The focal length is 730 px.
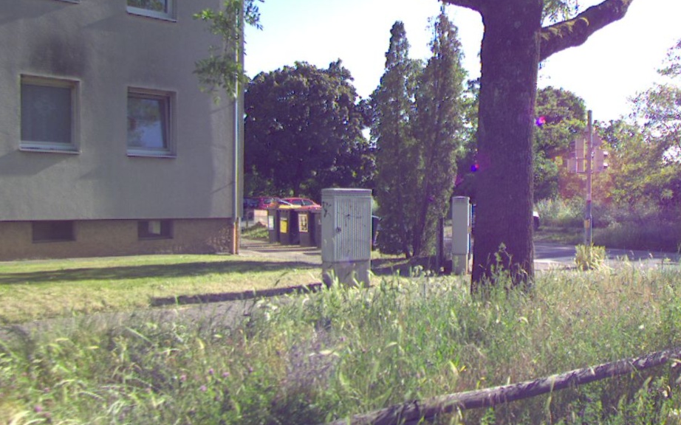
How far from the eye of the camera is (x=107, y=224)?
14870 millimetres

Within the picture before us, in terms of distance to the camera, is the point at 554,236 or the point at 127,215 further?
the point at 554,236

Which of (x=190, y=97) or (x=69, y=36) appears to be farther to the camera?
(x=190, y=97)

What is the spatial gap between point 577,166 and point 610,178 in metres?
29.6

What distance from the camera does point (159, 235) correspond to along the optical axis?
51.5 feet

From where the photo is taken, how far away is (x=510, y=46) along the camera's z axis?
21.3 ft

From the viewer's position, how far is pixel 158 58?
15.4 m

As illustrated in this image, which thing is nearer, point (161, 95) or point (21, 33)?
point (21, 33)

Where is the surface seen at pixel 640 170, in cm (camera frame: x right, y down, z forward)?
(1711, -228, 4054)

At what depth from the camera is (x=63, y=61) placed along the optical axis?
1421cm

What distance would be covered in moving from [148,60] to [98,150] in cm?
206

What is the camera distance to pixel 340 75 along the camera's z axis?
58955mm

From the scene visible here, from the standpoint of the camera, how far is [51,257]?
46.1 ft

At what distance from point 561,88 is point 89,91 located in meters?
48.9

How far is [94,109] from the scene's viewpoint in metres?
14.6

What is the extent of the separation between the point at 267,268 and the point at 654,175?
1297 inches

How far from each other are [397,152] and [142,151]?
5.26m

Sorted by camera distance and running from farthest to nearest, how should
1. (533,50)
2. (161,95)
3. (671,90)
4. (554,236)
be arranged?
(671,90), (554,236), (161,95), (533,50)

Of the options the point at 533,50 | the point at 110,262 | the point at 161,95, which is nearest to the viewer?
the point at 533,50

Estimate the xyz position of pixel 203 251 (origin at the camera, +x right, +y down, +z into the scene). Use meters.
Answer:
(-2.88, 0.80, 15.90)

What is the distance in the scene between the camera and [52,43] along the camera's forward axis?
1410 cm

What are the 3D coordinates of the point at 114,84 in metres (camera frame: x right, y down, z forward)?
(-4.42, -2.44, 14.84)

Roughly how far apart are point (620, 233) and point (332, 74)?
1276 inches
